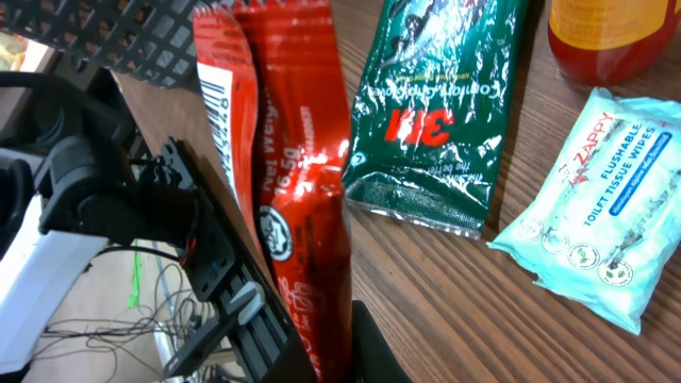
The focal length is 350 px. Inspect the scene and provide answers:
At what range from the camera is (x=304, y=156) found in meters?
0.054

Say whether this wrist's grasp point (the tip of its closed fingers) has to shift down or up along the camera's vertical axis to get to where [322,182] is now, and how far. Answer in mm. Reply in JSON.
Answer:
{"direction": "up", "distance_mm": 36}

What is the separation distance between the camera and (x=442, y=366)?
0.779 feet

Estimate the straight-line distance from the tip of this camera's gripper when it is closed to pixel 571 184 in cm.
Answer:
17.5

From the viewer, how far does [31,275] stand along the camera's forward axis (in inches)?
11.35

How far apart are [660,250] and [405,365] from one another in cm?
16.8

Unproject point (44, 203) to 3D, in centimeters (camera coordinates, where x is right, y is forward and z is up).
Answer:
(-24.0, 27.9, -1.1)

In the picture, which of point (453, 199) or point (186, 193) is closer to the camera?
point (453, 199)

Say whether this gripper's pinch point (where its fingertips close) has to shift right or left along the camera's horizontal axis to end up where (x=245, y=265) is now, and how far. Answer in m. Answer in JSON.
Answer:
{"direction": "left", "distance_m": 0.091}

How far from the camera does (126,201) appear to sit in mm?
290

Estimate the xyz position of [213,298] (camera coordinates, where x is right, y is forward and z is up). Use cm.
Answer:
(-12.3, 34.2, -10.7)

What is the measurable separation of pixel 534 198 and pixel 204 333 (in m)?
0.293

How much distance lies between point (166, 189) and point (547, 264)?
0.338 m

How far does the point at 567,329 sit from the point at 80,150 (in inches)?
15.32

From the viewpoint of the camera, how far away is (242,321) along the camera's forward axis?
0.315 meters

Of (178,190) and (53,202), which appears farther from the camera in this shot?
(178,190)

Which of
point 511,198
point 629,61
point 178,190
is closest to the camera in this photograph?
point 629,61

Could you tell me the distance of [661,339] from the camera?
7.19 inches

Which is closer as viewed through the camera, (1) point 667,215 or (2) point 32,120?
(1) point 667,215

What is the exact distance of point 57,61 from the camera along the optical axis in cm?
144.7

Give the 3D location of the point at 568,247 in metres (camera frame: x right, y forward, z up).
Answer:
(0.130, 0.192, -0.032)

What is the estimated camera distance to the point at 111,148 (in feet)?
1.035

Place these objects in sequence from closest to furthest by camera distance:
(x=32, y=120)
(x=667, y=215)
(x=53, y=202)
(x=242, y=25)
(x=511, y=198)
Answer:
(x=242, y=25), (x=667, y=215), (x=511, y=198), (x=53, y=202), (x=32, y=120)

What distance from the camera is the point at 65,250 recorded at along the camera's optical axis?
0.946 ft

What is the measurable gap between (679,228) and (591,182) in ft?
0.138

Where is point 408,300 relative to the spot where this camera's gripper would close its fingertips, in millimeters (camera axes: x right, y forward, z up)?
(54, 167, -49)

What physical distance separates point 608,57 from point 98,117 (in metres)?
1.765
